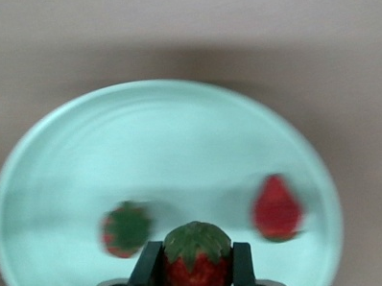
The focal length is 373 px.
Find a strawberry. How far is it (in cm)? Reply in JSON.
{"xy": [197, 266], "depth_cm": 13.7}
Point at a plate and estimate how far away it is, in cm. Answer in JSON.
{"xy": [55, 168], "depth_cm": 21.5}
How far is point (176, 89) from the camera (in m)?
0.194
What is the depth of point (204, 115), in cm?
20.9
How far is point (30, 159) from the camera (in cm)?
20.4
